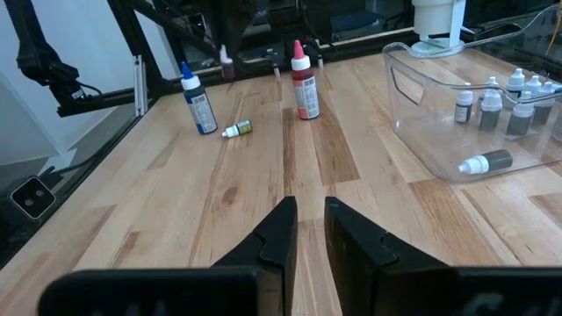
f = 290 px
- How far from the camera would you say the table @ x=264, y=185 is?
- Somewhere near 13.5 inches.
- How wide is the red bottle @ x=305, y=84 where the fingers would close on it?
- Probably around 1.3 inches.
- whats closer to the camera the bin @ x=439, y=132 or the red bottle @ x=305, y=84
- It's the bin.
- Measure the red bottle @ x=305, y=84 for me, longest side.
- About 4.8 inches, I think.
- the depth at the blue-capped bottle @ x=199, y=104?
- Estimated at 18.4 inches.
